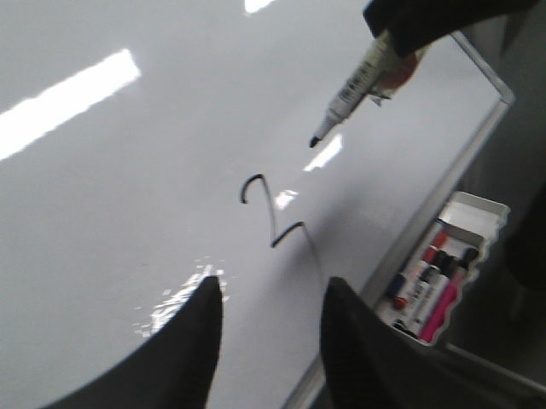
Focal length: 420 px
| horizontal and vertical end effector correction for the marker at (x=354, y=85) | Right 2 inches, then up 2 inches |
| the stroke at (x=286, y=232) side relative to gripper (left/right) | Right |
| forward reach from fingertips to the marker at (x=354, y=85) | 5 inches |
